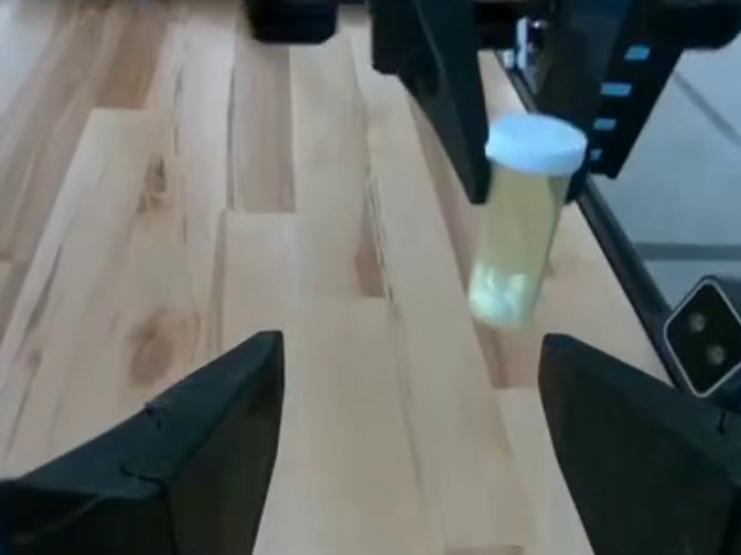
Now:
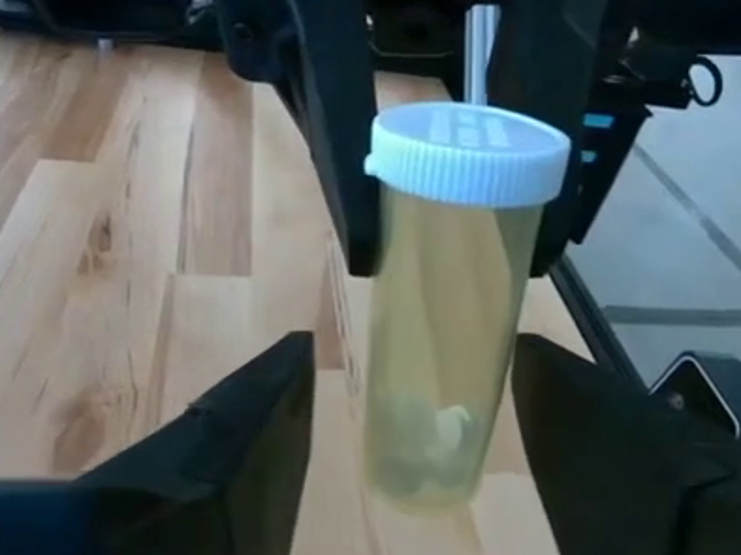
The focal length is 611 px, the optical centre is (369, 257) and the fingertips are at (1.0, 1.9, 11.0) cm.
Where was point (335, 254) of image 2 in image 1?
[374, 192]
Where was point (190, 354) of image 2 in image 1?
[244, 284]
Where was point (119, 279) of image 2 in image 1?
[175, 217]
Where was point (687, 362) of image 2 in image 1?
[708, 285]
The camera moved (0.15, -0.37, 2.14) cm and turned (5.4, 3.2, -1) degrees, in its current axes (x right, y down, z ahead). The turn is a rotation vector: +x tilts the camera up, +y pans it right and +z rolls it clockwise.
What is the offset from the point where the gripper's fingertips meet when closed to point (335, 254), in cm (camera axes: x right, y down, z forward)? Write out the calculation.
Match in image 1: (374, 192)
Lens distortion: small
With the camera's turn undone = (374, 192) rotated by (-5.4, -3.2, 1) degrees = (341, 250)
Disparity in x = 341 − 335 = 6 px, too small to triangulate
Estimated depth ≈ 36.1 cm
Right of the camera = (x − centre x) × depth ÷ focal length = (335 − 369) × 36.1 ÷ 611 = -2.0 cm
Down from the camera = (y − centre y) × depth ÷ focal length = (254 − 257) × 36.1 ÷ 611 = -0.2 cm
From the fingertips = (right, down, depth) − fingertips = (-2.0, -0.2, 36.1) − (1.0, 1.9, 11.0) = (-3.0, -2.1, 25.1) cm
Between the fingers? no
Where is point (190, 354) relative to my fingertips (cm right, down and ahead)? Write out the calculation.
Match in image 1: (244, 284)
Lens distortion: small
With the camera's turn undone = (244, 284) rotated by (-5.4, -3.2, 1) degrees = (206, 340)
Disparity in x = 206 − 190 = 16 px
Pixels from centre = 206 − 369 = -163 px
Depth = (focal length × move right − pixels from centre × move ahead) ÷ disparity = (611 × 0.15 − (-163) × 2.14) ÷ 16 = (91.65 − (-348.82)) ÷ 16 = 440.47 ÷ 16 = 27.5 cm
Right of the camera = (x − centre x) × depth ÷ focal length = (190 − 369) × 27.5 ÷ 611 = -8.1 cm
Down from the camera = (y − centre y) × depth ÷ focal length = (354 − 257) × 27.5 ÷ 611 = 4.4 cm
From the fingertips = (right, down, depth) − fingertips = (-8.1, 4.4, 27.5) − (1.0, 1.9, 11.0) = (-9.1, 2.5, 16.5) cm
Between the fingers? no
